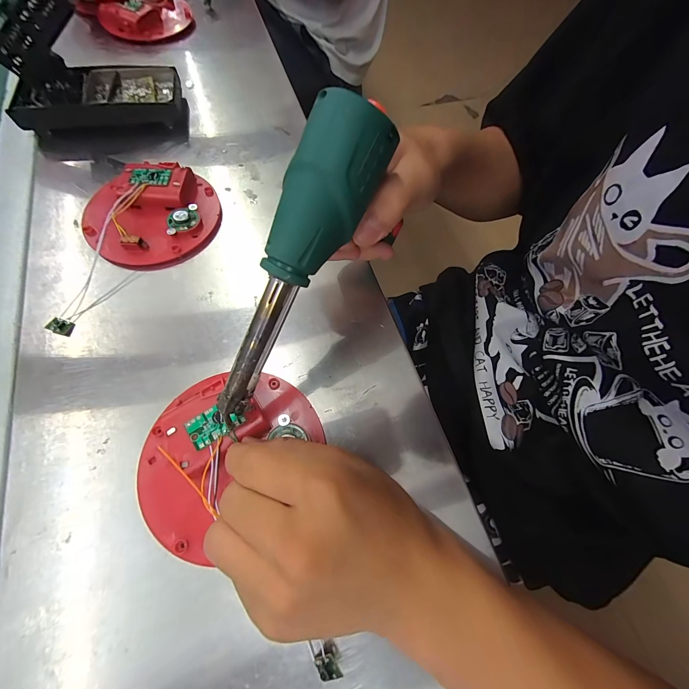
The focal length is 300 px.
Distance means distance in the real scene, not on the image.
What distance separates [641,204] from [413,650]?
29.4 cm

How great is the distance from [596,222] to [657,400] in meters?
0.134

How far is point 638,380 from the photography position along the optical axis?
0.697ft

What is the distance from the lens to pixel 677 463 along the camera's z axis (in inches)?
7.58

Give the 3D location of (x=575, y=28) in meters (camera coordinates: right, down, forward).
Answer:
(0.191, -0.262, 0.251)

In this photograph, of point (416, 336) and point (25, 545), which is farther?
point (416, 336)

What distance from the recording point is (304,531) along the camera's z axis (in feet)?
0.420

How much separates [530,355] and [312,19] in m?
0.851

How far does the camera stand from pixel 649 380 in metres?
0.202

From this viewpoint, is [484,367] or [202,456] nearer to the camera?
[202,456]

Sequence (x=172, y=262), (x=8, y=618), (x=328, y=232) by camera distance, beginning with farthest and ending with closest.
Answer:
(x=172, y=262), (x=8, y=618), (x=328, y=232)

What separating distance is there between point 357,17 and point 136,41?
51.8cm

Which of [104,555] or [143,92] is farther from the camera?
[143,92]

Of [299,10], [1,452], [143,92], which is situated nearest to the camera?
[1,452]

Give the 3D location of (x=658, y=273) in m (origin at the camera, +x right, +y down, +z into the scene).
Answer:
(0.204, -0.046, 0.196)

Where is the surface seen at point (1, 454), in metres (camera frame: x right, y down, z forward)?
(-0.236, 0.076, 0.208)

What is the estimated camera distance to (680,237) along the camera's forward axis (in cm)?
18.1

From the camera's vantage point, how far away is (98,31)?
16.76 inches

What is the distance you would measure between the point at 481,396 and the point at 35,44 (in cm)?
56.3

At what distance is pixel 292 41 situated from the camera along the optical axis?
68.5 cm

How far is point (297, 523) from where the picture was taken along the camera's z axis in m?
0.131

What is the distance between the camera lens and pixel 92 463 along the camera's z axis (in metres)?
0.207

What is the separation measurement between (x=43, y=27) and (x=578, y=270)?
54.5 cm
